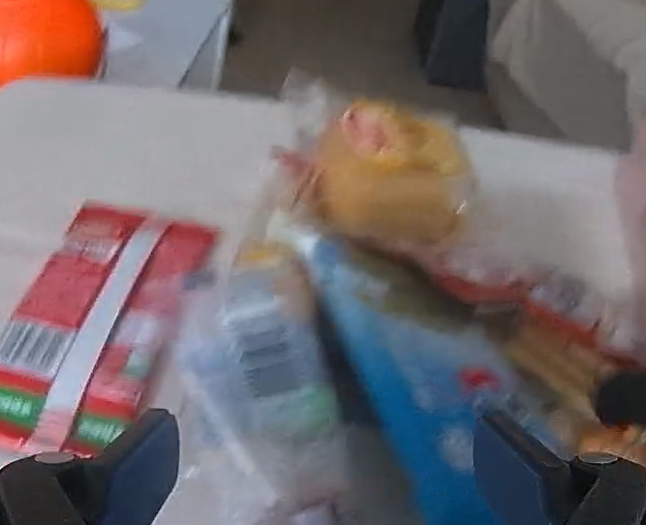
**What is the direct line distance between the spot at (312, 243) and the spot at (27, 348)? Measure in mm.**
108 mm.

**Quick one: depth of the bread bun? Measure in mm. Don't guess: give None if it isn't shown.**
277 mm.

